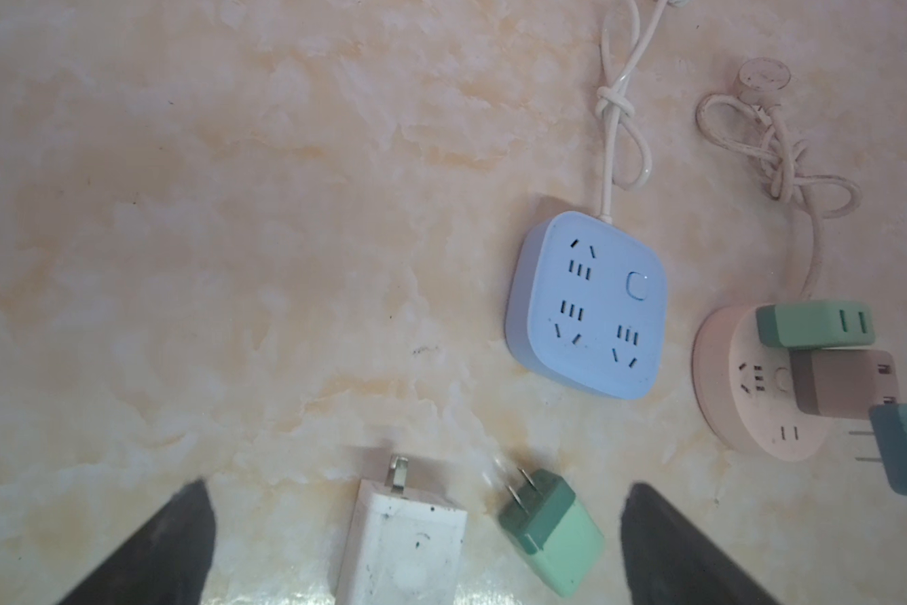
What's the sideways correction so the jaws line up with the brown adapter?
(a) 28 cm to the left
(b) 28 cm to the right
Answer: (b)
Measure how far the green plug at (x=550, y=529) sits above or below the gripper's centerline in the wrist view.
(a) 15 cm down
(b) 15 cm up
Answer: (a)
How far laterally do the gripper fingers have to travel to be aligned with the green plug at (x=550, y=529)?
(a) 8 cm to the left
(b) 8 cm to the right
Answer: (b)
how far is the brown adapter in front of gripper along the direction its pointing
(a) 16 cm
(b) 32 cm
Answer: (a)
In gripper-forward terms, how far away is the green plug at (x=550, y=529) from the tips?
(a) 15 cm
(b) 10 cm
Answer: (b)
